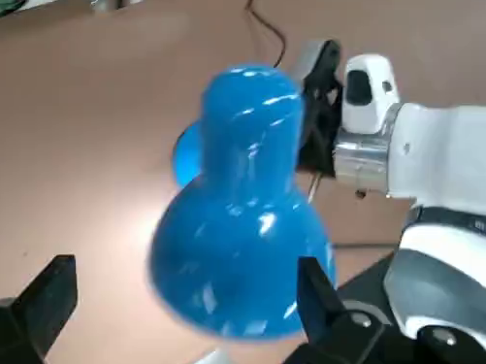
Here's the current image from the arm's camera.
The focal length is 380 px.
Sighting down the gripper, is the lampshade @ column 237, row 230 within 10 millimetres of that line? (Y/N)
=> N
